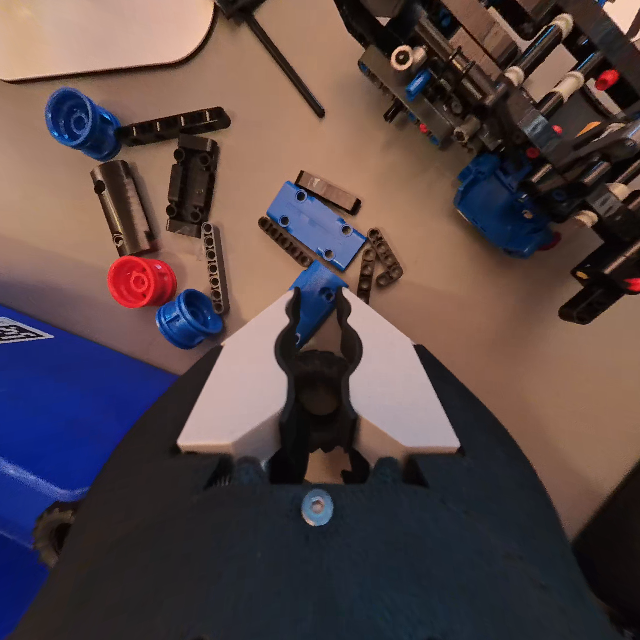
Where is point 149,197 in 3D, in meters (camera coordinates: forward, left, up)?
(0.172, 0.109, 0.078)

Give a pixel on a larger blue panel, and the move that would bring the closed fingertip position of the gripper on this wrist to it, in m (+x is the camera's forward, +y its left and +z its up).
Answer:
(317,225), offset (0.000, 0.002, 0.038)

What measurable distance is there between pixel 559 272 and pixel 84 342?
29.1cm

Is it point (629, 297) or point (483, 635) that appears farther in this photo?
point (629, 297)

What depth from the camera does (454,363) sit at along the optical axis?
15.6 centimetres

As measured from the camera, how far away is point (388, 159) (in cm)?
14.9

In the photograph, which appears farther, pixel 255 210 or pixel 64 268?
pixel 64 268

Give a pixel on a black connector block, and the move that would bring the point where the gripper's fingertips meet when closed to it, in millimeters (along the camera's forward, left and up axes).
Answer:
[192, 183], offset (11, 77, 67)

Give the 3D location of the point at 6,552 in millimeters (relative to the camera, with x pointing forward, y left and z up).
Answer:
(208, 243, -180)

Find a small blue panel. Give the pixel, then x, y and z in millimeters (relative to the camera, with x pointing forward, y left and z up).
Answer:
[313, 301], at (155, 4, 11)

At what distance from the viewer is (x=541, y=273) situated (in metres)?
0.14

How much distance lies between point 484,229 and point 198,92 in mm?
180

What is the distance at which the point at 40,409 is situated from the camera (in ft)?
0.34

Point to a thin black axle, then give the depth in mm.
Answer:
[287, 65], 147 mm

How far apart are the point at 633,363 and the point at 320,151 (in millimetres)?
205

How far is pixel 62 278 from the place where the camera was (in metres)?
0.19

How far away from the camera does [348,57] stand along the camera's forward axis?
146mm

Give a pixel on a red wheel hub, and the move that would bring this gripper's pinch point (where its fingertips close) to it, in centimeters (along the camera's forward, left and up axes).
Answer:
(140, 281), offset (1.5, 11.2, 0.8)

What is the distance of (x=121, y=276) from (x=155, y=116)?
10.1 centimetres

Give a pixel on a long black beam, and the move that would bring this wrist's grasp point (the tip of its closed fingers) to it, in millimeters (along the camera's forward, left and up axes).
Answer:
[175,124], offset (6, 85, 99)

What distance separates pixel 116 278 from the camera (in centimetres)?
16.0

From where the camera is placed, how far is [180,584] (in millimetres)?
41

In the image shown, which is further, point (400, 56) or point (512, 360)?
point (512, 360)
